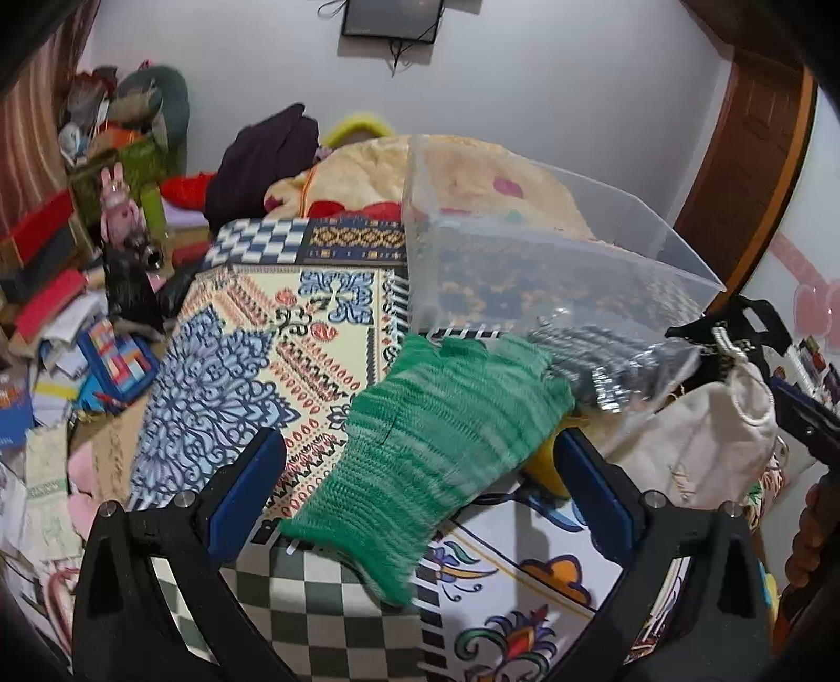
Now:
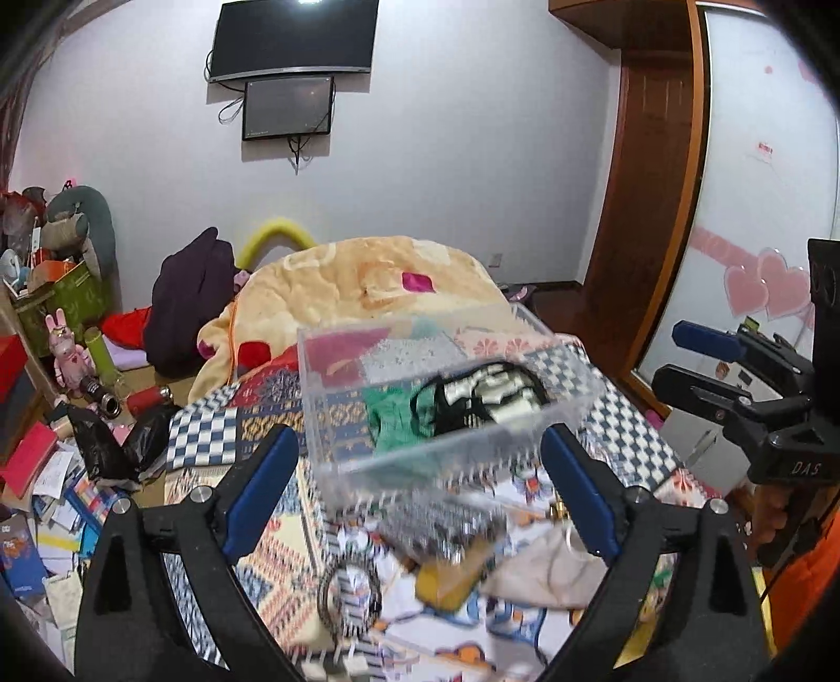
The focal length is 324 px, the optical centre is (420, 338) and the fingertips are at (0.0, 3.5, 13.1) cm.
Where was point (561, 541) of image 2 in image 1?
[706, 413]
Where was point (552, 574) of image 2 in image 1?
[685, 459]
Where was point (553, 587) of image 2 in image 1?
[683, 479]
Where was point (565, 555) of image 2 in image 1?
[707, 432]
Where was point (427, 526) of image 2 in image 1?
[575, 358]
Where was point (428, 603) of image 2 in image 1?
[530, 479]
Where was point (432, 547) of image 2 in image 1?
[587, 385]
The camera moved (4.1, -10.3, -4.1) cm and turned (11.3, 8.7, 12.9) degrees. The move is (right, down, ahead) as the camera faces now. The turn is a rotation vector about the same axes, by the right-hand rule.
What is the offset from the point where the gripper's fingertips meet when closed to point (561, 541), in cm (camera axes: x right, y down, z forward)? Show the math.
Match in image 1: (706, 413)
Lens distortion: too large to triangulate
Depth ≈ 16.3 cm
Right of the camera ≈ 9.1 cm
Down from the camera ≈ 13.0 cm
From the fingertips = (right, down, depth) − fingertips = (9.1, 13.0, 16.3) − (0.0, 3.5, 13.1) = (9.1, 9.5, 3.2) cm
Between the fingers? no
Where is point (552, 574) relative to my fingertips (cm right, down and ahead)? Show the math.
Match in image 1: (685, 459)
Lens distortion: too large to triangulate
Depth ≈ 16.1 cm
Right of the camera ≈ 8.9 cm
Down from the camera ≈ 15.9 cm
From the fingertips = (right, down, depth) − fingertips = (8.9, 15.9, 16.1) − (0.0, 3.5, 13.1) = (8.9, 12.4, 3.0) cm
Between the fingers? no
